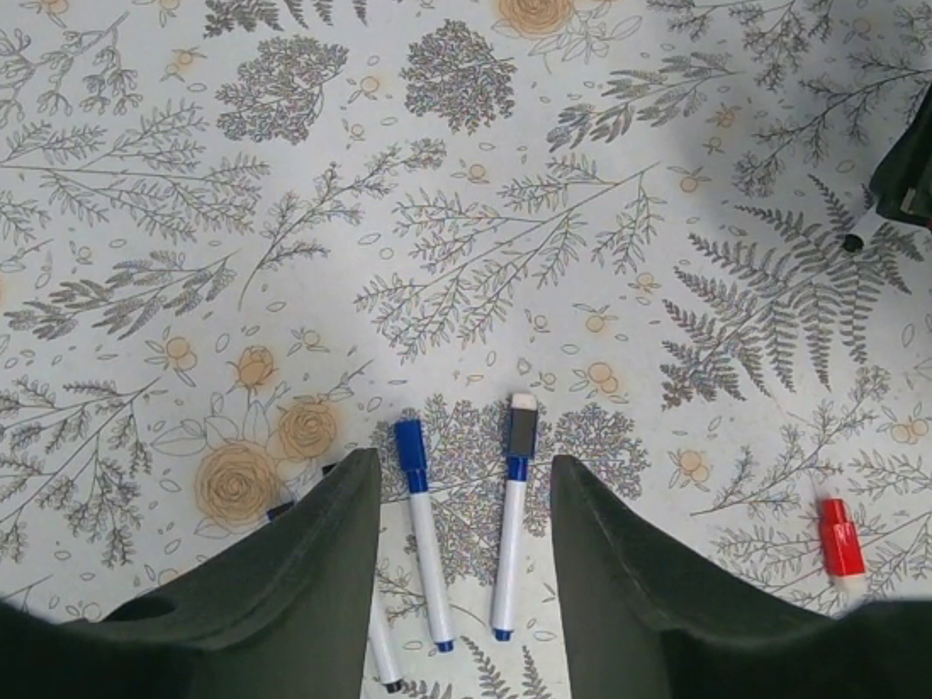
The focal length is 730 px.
Q1. If a vertical crop line were drawn between the red cap @ (839, 530) and the blue cap @ (409, 428), which side, left or right, should you keep to retain the blue cap @ (409, 428)?
A1. Left.

Q2. Suppose the picture is spun 180°: on which side of the blue cap @ (409, 428) does the red cap @ (839, 530) land, right or left?
A2. Left.

